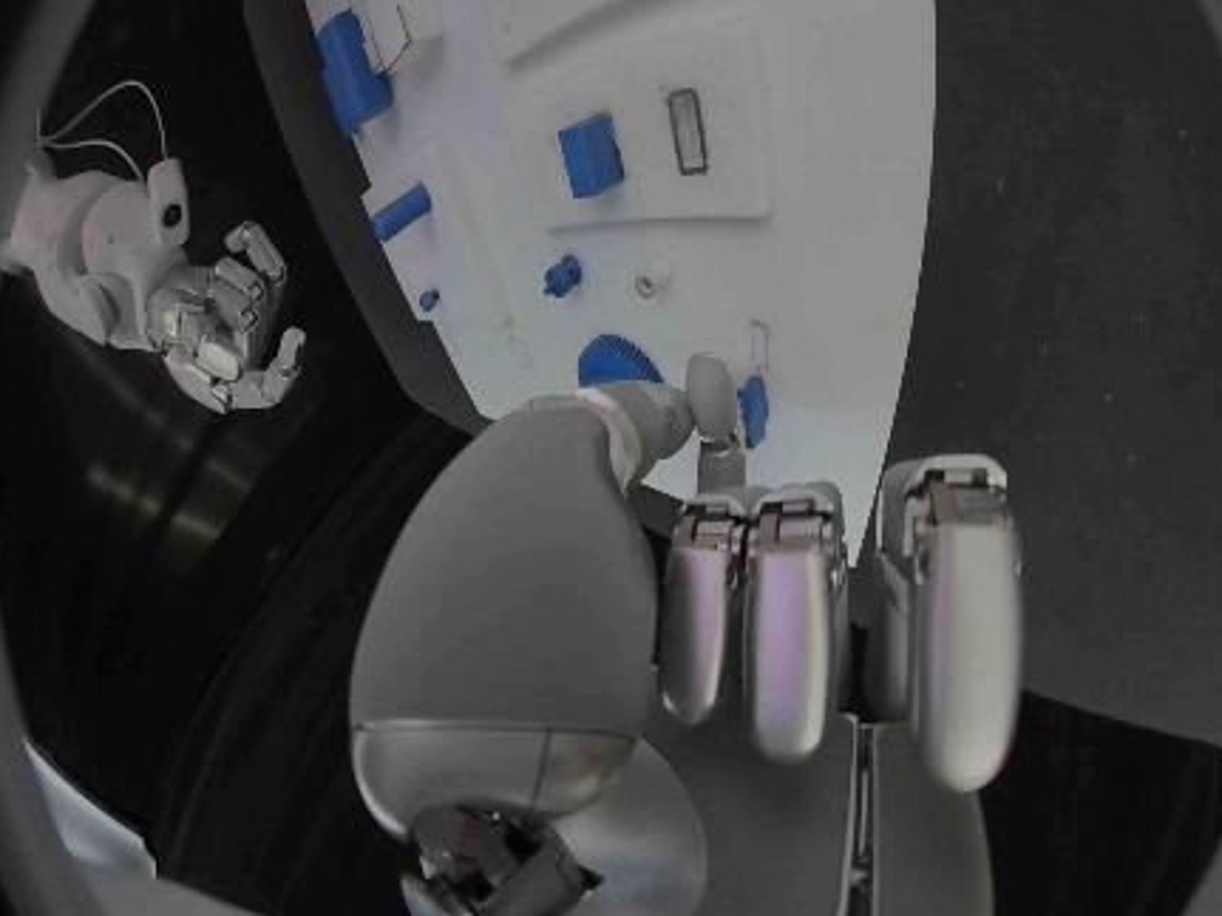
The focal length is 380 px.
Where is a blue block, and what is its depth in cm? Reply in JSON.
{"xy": [588, 148], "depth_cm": 12.2}
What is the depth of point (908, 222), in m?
0.10
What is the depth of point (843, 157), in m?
0.10
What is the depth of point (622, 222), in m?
0.16
